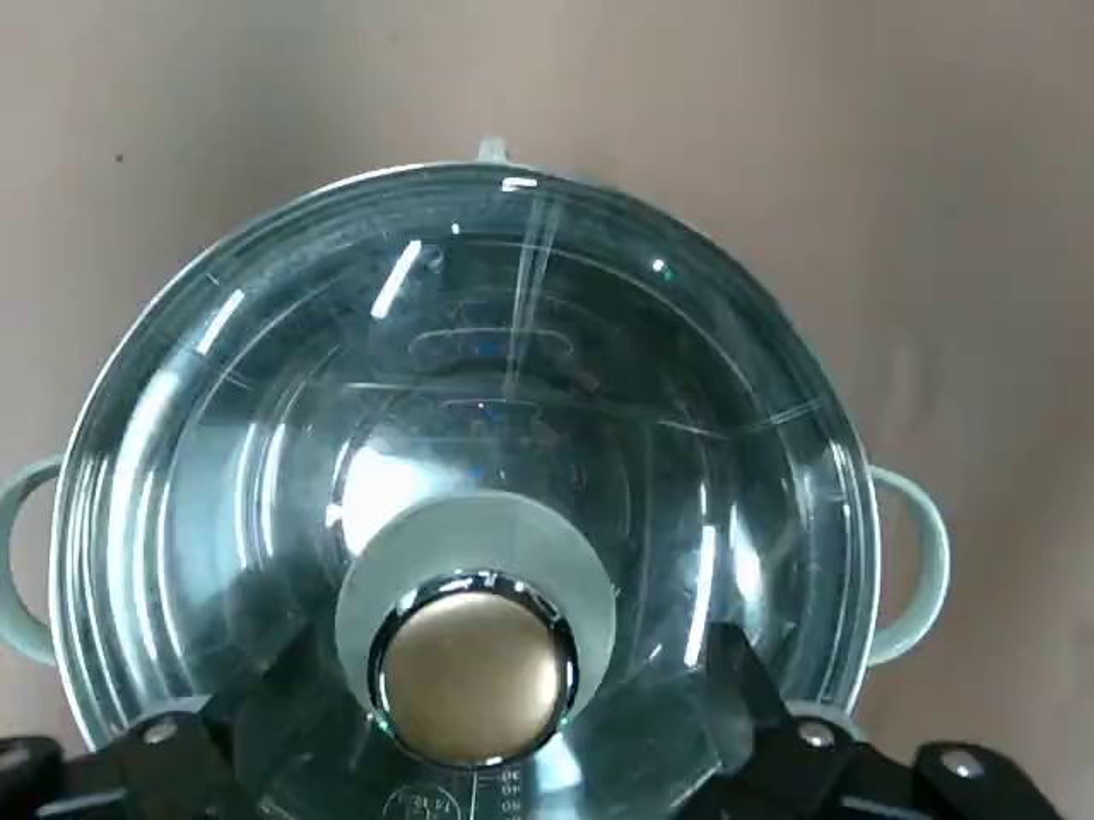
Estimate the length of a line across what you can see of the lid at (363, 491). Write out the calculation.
Actual span ≈ 22.9 cm
Edge pixels: (58, 491), (870, 491)
Apparent span = 870 - 58 = 812 px
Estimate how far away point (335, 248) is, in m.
0.19
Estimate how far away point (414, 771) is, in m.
0.20
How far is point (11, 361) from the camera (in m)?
0.31
